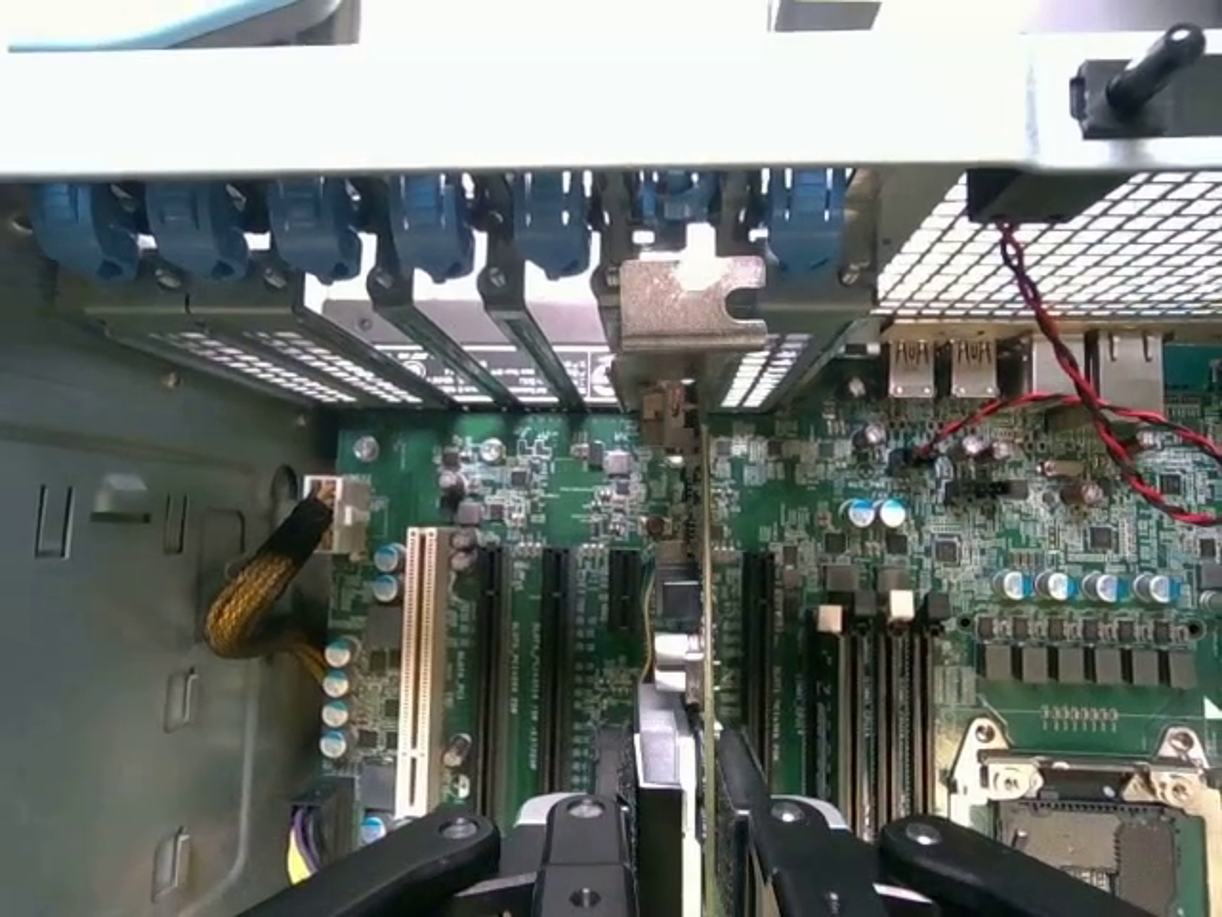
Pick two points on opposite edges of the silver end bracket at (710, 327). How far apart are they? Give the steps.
Actual size ≈ 2.7 cm
Edge pixels: (619, 327), (766, 327)
Apparent size = 766 - 619 = 147 px
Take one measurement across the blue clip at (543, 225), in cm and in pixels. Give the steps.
Actual size ≈ 1.2 cm
Edge pixels: (513, 228), (586, 223)
Apparent size = √((586 - 513)² + (228 - 223)²) = 73 px
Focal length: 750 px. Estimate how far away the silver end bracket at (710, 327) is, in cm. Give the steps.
Distance from the camera = focal length · actual size / apparent size = 750 · 2.7 / 147 = 13.8 cm
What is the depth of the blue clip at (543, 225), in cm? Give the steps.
Distance from the camera = focal length · actual size / apparent size = 750 · 1.2 / 73 = 12.3 cm
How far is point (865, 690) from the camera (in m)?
0.223
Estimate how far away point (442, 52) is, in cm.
9.1
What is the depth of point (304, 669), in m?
0.237
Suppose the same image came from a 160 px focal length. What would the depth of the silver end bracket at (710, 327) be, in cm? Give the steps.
Distance from the camera = focal length · actual size / apparent size = 160 · 2.7 / 147 = 2.9 cm
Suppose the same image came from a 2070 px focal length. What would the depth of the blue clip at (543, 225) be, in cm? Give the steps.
Distance from the camera = focal length · actual size / apparent size = 2070 · 1.2 / 73 = 34.0 cm
